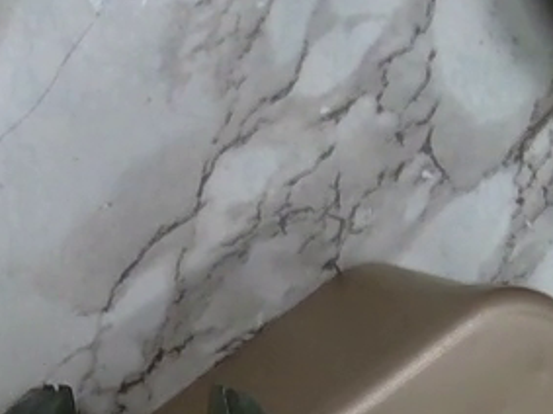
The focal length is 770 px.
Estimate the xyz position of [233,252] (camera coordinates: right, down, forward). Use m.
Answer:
(-0.011, 0.012, 0.201)

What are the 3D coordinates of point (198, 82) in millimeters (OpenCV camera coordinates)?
(-20, -30, 194)

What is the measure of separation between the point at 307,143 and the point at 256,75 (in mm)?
22

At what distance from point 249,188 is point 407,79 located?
5.3 cm

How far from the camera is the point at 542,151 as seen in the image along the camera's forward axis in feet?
0.770

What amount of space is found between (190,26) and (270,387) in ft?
0.293

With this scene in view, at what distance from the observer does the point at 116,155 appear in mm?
187

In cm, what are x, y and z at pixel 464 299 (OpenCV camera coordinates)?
(3.8, 1.9, 16.0)

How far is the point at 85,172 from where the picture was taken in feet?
0.605

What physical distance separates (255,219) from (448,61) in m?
0.069

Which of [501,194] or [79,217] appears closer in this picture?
[79,217]

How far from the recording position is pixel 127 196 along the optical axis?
0.620 feet

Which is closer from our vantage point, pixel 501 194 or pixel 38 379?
pixel 38 379

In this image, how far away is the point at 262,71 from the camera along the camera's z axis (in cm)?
20.0

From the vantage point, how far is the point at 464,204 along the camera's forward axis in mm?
226

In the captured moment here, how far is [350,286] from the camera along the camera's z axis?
20.0 cm

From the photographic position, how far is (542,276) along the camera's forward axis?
23.8cm

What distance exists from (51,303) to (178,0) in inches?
3.14

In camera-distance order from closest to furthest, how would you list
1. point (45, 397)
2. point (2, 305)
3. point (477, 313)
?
1. point (45, 397)
2. point (477, 313)
3. point (2, 305)

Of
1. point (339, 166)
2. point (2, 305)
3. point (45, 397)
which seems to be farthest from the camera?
point (339, 166)

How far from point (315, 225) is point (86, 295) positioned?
0.209ft

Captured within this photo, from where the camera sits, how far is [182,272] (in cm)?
19.6

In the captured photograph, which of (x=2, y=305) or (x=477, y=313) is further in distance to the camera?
(x=2, y=305)
